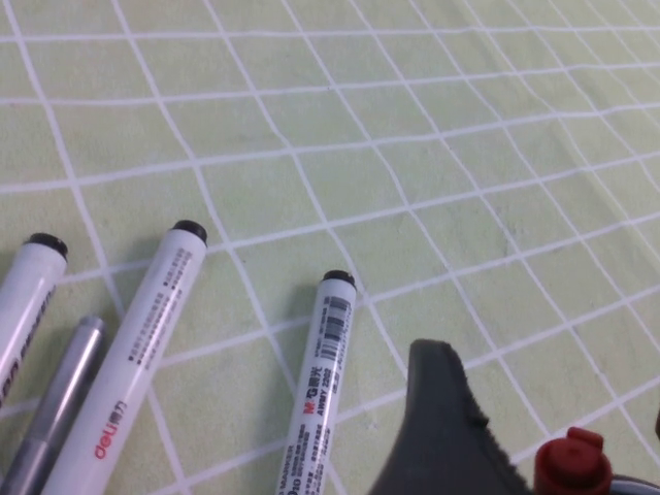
> Estimate depth: the spot at pixel (172, 360). I need it in mm.
Roughly 216 millimeters.
> Estimate depth: the spot at pixel (485, 183). I need it in mm.
Roughly 332 millimeters.
> Estimate depth: the spot at pixel (138, 218). I need it in mm.
Roughly 242 millimeters.
